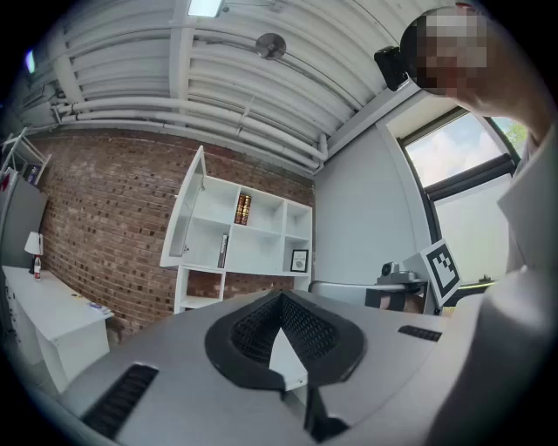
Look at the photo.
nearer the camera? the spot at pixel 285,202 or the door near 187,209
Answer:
door near 187,209
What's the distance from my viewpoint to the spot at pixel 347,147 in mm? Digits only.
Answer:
1372
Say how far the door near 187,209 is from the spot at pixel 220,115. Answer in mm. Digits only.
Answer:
940
